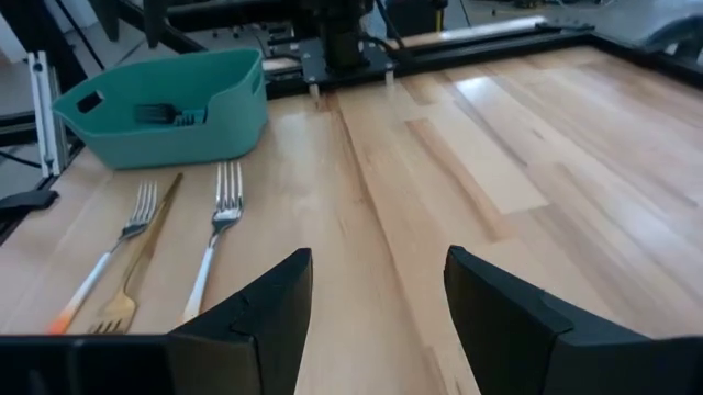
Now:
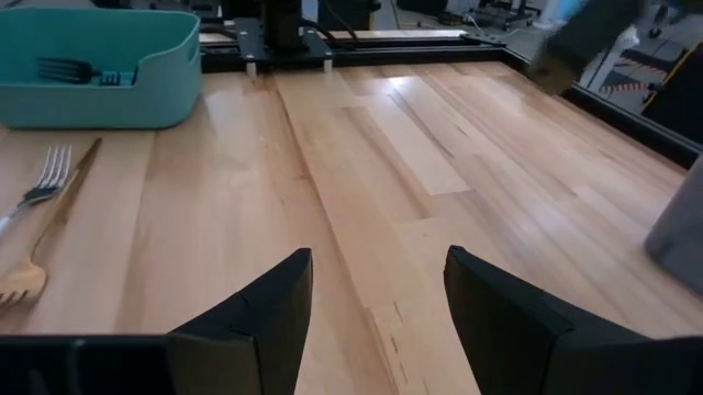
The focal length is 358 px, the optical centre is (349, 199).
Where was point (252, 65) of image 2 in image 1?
[314, 87]
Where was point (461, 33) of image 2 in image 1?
[538, 21]
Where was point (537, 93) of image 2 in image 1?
[638, 80]
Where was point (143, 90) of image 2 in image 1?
[213, 126]
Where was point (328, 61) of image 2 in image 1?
[390, 73]
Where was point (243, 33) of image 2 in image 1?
[306, 56]
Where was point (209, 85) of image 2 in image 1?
[275, 111]
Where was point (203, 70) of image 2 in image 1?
[269, 98]
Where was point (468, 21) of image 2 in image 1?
[551, 0]
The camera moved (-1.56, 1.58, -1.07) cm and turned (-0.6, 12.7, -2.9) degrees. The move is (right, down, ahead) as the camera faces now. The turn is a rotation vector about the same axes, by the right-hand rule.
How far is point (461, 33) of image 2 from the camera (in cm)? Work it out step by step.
Same point in image 1: (538, 21)
Lens distortion: small
Corrected for the turn = (538, 21) rotated by (0.6, -12.7, 2.9) degrees = (454, 39)
Shift in x = 454 - 461 = -7 px, too small to triangulate
Depth by eye ≈ 64.5 cm
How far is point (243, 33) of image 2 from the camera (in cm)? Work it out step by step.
Same point in image 1: (306, 56)
Lens distortion: small
Corrected for the turn = (306, 56) rotated by (0.6, -12.7, 2.9) degrees = (230, 40)
Shift in x = 230 - 243 = -13 px
Pixels from centre = 230 - 349 = -119 px
Depth = (focal length * move right - pixels from centre * move ahead) / shift = (358 * (-1.56) - (-119) * (-1.07)) / (-13) = (-558.48 - 127.33) / (-13) = -685.81 / (-13) = 52.8 cm
